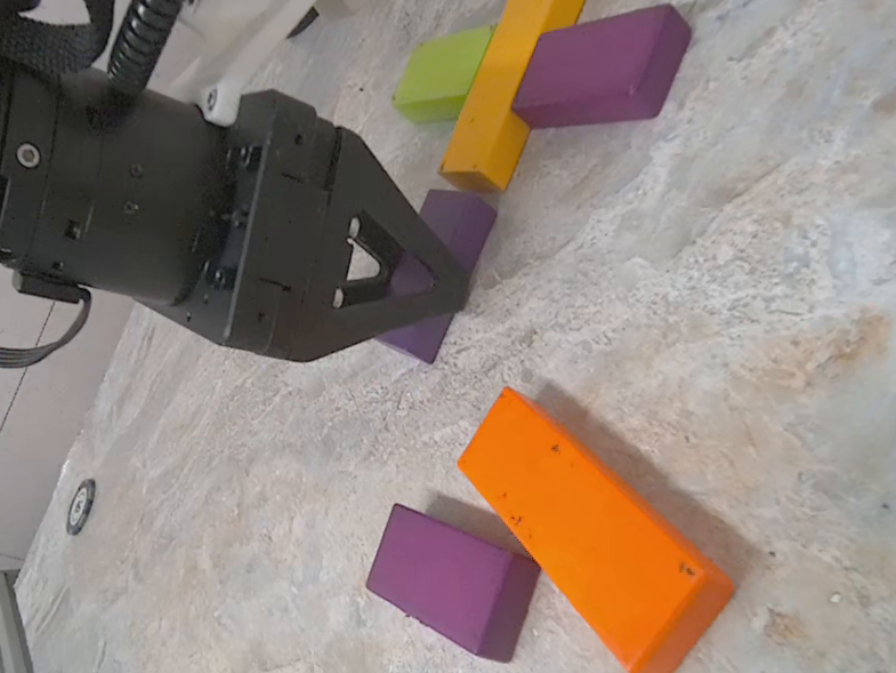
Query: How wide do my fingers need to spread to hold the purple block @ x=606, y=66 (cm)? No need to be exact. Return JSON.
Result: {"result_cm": 4}
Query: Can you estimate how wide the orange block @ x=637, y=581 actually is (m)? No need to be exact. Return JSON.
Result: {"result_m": 0.03}
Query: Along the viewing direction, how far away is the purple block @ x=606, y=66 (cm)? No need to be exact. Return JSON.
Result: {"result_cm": 25}
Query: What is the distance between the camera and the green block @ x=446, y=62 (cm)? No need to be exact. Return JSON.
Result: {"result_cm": 34}
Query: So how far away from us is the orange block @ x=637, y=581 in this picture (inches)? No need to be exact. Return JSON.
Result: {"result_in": 7}
